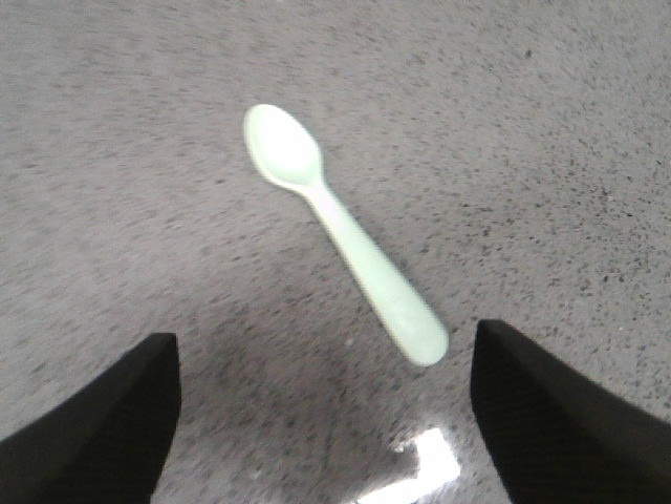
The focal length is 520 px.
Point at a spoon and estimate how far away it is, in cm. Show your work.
Pixel: (285, 152)
Endpoints: (250, 109), (443, 354)
Apparent size = √((443 - 250)² + (354 - 109)²) = 312 px
True size ≈ 16.0 cm
Depth = focal length · true size / apparent size = 520 · 16.0 / 312 = 26.7 cm
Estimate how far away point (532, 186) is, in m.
0.282
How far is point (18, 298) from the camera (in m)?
0.257
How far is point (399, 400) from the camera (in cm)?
24.4
